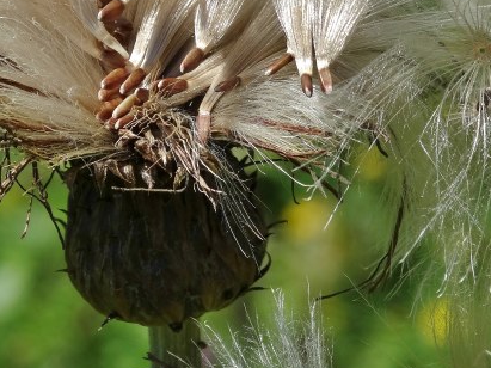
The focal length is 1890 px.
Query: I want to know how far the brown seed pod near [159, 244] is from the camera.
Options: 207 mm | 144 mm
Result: 207 mm
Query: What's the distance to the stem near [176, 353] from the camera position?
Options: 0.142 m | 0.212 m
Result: 0.212 m
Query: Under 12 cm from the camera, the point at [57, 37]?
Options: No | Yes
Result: No
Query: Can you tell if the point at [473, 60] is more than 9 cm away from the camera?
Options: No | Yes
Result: Yes
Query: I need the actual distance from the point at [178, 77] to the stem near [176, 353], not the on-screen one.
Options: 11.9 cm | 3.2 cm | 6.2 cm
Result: 3.2 cm
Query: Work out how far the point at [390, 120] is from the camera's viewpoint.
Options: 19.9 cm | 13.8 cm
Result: 19.9 cm
